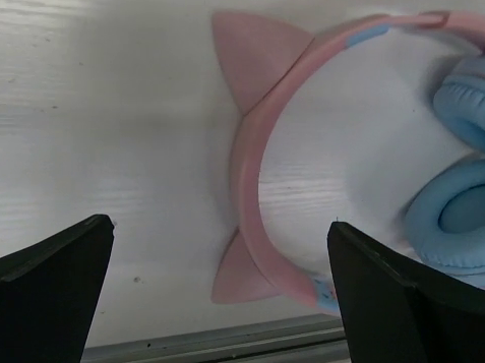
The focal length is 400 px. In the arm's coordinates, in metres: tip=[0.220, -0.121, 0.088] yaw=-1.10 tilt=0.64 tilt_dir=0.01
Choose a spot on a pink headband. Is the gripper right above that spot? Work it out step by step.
Pink headband: at (268, 56)
Where the gripper would land: (179, 169)
Offset right in the picture: about 0.048 m
Offset up in the picture: about 0.060 m
Picture right, in the arm's axes = (cos(yaw), sin(yaw)) = (cos(-1.10), sin(-1.10)) = (0.454, -0.891)
Picture up, in the arm's axes = (-sin(yaw), cos(yaw)) = (0.891, 0.454)
Move = offset right * picture right + offset up * picture up = 0.048 * (0.454, -0.891) + 0.060 * (0.891, 0.454) = (0.075, -0.016) m
Goal = tip + move = (0.220, -0.121) + (0.075, -0.016) = (0.295, -0.137) m
Length of the move = sqrt(0.075^2 + (-0.016)^2) = 0.077 m
Lined up (within 0.02 m)? 0.077 >= 0.02, so no
